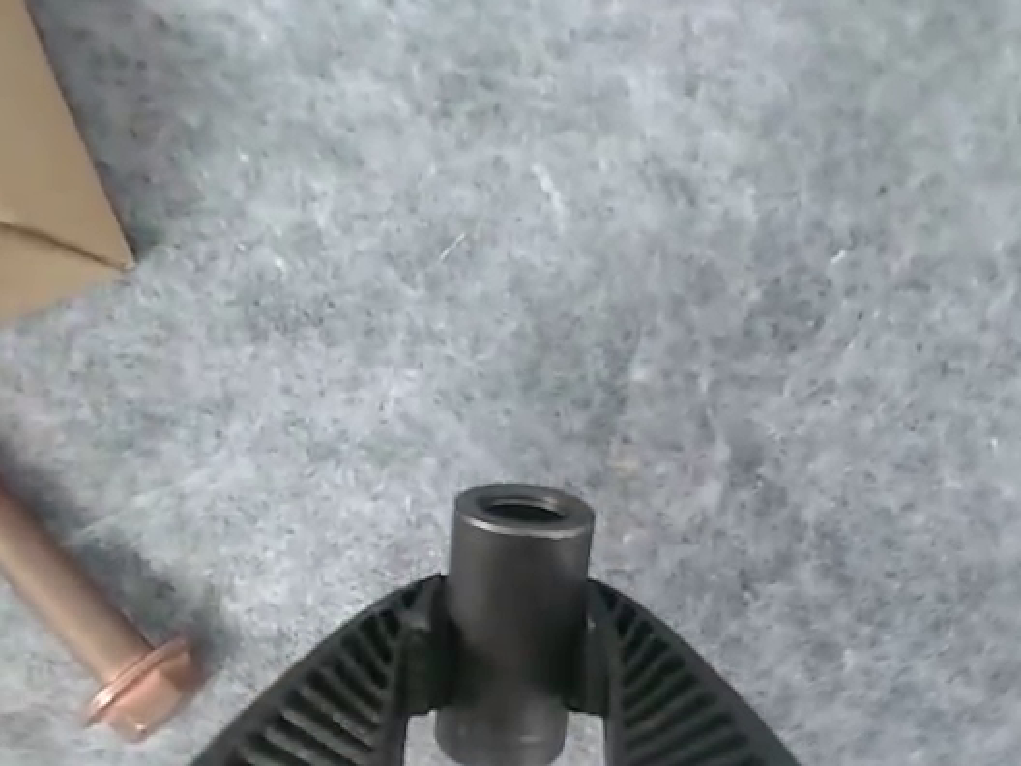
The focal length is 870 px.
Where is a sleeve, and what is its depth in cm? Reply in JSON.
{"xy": [521, 552], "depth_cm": 11.5}
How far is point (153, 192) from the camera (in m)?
0.149
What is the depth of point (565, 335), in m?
0.149
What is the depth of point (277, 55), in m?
0.146
